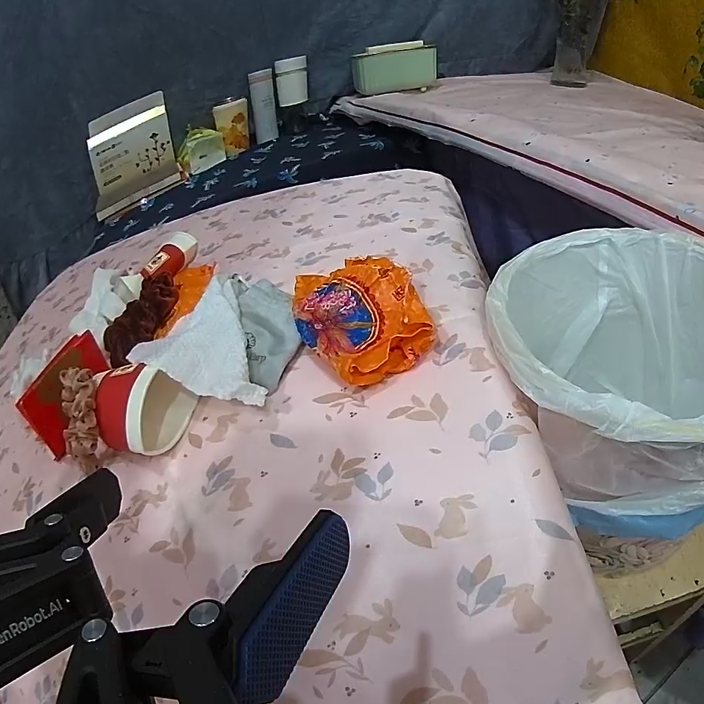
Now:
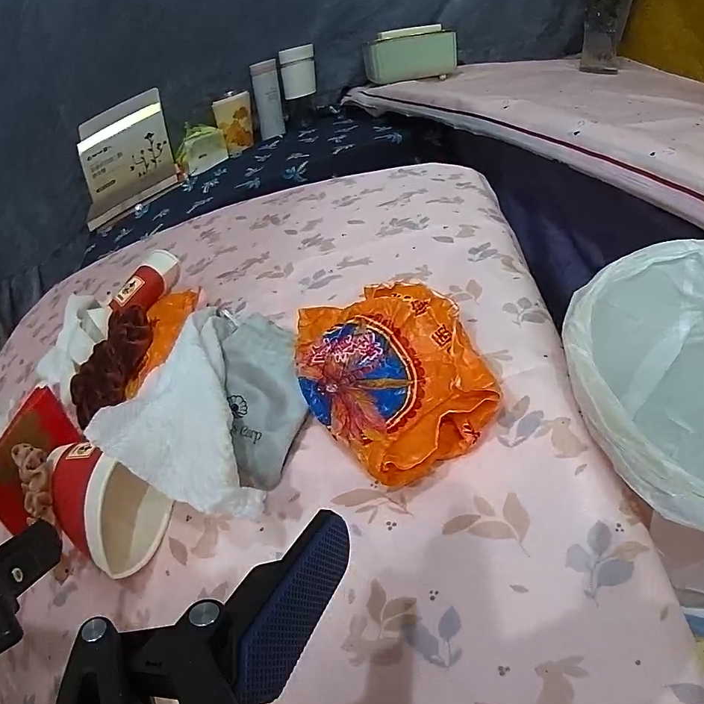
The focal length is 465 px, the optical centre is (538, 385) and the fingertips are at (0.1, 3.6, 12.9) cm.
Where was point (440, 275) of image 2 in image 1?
[403, 256]
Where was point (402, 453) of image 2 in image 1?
[363, 362]
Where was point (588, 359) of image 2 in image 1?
[501, 307]
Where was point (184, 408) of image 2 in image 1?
[212, 336]
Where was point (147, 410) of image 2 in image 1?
[182, 338]
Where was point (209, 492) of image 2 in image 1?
[229, 383]
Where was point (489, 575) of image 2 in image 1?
[416, 443]
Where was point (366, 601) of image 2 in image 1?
[330, 461]
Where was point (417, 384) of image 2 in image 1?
[379, 325]
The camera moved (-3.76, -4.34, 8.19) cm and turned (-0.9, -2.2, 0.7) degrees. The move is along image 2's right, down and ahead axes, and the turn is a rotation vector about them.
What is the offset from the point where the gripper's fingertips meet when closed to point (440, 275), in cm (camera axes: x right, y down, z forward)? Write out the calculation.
In image 1: (403, 256)
Lens distortion: too large to triangulate
Estimated depth ~ 30.3 cm
Right of the camera ~ -6.7 cm
Down from the camera ~ -7.4 cm
From the fingertips = (right, down, depth) - fingertips = (-6.7, -7.4, 30.3) - (0.1, 3.6, 12.9) = (-6.8, -11.0, 17.4) cm
Between the fingers? no
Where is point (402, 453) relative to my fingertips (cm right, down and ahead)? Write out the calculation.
In image 1: (363, 362)
Lens distortion: small
With the camera's turn undone = (363, 362) rotated by (0.9, 2.2, -0.7) degrees = (383, 357)
Parallax in y = 357 - 453 = -96 px
Pixels from centre = 357 - 385 = -28 px
Depth = (focal length * move down - pixels from centre * move ahead) / parallax = (465 * (-4.34) - (-28) * 8.19) / (-96) = (-2018.1 - (-229.32)) / (-96) = -1788.78 / (-96) = 18.6 cm
Right of the camera ~ -5.7 cm
Down from the camera ~ 2.8 cm
From the fingertips = (right, down, depth) - fingertips = (-5.7, 2.8, 18.6) - (0.1, 3.6, 12.9) = (-5.8, -0.8, 5.7) cm
Between the fingers? no
